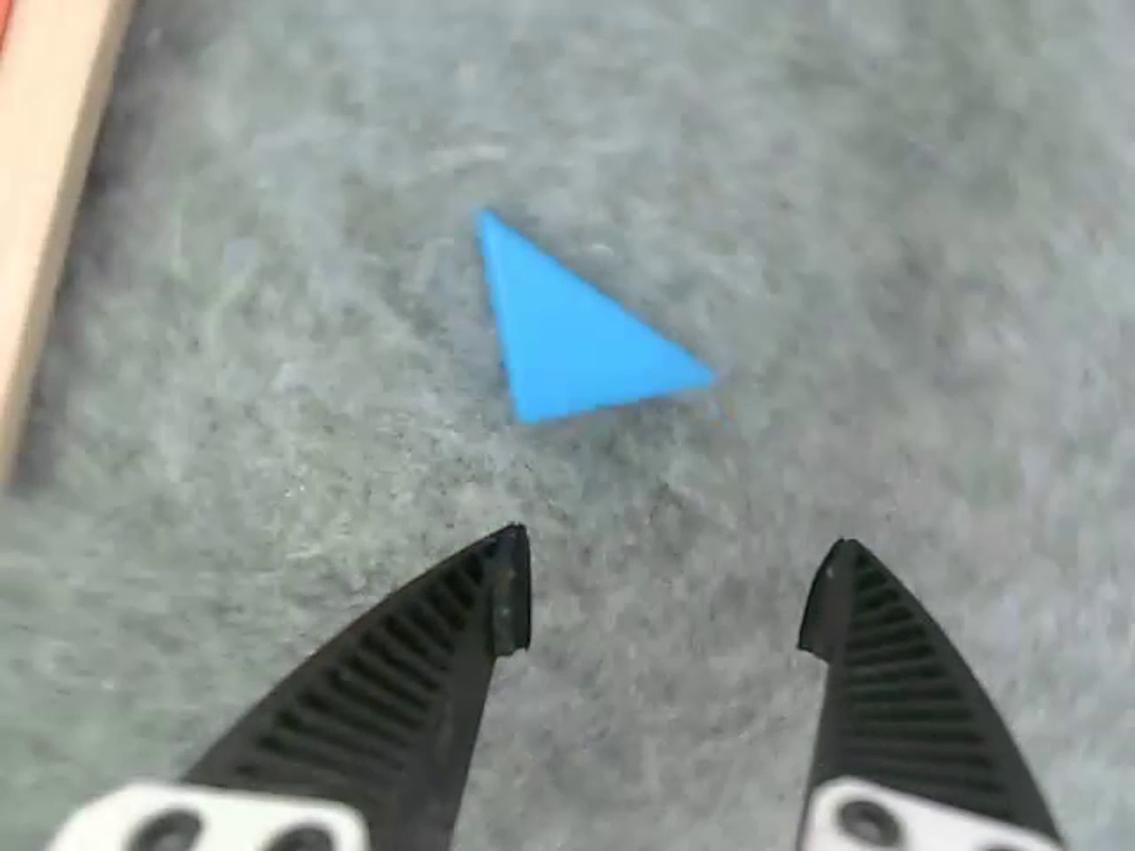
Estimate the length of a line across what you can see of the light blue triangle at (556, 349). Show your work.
True size ≈ 2.3 cm
Endpoints: (515, 408), (598, 291)
Apparent size = √((598 − 515)² + (408 − 291)²) = 143 px
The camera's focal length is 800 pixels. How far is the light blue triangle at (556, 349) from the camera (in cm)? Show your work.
Distance = focal length × true size ÷ apparent size = 800 × 2.3 ÷ 143 = 12.9 cm
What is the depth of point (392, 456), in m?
0.137
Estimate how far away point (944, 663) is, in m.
0.096
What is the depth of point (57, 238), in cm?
11.0
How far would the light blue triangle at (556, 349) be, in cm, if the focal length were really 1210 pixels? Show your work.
Distance = focal length × true size ÷ apparent size = 1210 × 2.3 ÷ 143 = 19.5 cm
